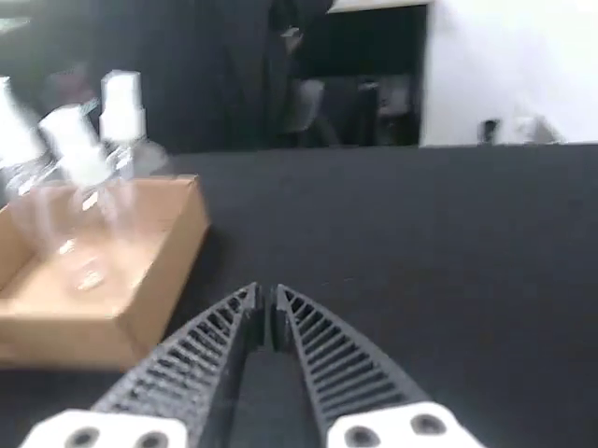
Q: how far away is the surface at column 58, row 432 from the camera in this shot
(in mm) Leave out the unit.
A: 73
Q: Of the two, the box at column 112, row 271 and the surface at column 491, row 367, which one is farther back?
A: box at column 112, row 271
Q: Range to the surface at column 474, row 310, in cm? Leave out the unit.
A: 26.1
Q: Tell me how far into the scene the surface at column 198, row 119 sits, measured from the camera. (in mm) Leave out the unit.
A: 709
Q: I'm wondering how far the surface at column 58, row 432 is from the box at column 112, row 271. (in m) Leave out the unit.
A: 0.275
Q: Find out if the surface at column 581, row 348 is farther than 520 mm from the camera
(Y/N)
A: N
